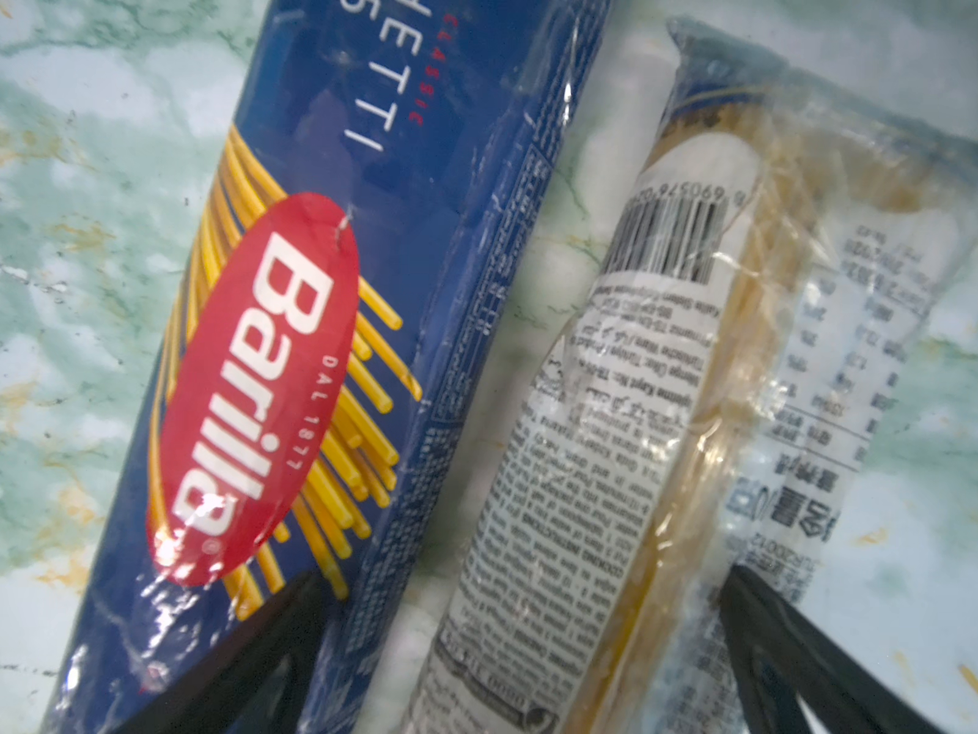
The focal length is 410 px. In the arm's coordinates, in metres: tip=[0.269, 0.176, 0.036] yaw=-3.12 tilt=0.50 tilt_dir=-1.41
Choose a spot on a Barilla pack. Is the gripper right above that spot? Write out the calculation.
Barilla pack: at (404, 113)
Where the gripper would land: (508, 594)
Gap right in the picture ≈ -0.024 m
Gap up in the picture ≈ 0.101 m
Picture right, in the arm's axes = (cos(yaw), sin(yaw)) = (cos(-3.12), sin(-3.12)) = (-1.000, -0.022)
Picture up, in the arm's axes = (-sin(yaw), cos(yaw)) = (0.022, -1.000)
Move = gap right · picture right + gap up · picture up = -0.024 · (-1.000, -0.022) + 0.101 · (0.022, -1.000) = (0.026, -0.100) m
Goal = tip + move = (0.269, 0.176) + (0.026, -0.100) = (0.295, 0.076) m
Distance to move = √(0.026² + (-0.100)²) = 0.103 m
Lined up (within 0.02 m)? 0.103 ≥ 0.02, so no
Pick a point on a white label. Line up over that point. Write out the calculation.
White label: at (587, 462)
Where the gripper would land: (508, 594)
Gap right in the picture ≈ 0.017 m
Gap up in the picture ≈ 0.030 m
Picture right, in the arm's axes = (cos(yaw), sin(yaw)) = (cos(-3.12), sin(-3.12)) = (-1.000, -0.022)
Picture up, in the arm's axes = (-sin(yaw), cos(yaw)) = (0.022, -1.000)
Move = gap right · picture right + gap up · picture up = 0.017 · (-1.000, -0.022) + 0.030 · (0.022, -1.000) = (-0.016, -0.030) m
Goal = tip + move = (0.269, 0.176) + (-0.016, -0.030) = (0.253, 0.146) m
Distance to move = √((-0.016)² + (-0.030)²) = 0.034 m
Already lined up (within 0.02 m)? 0.034 ≥ 0.02, so no
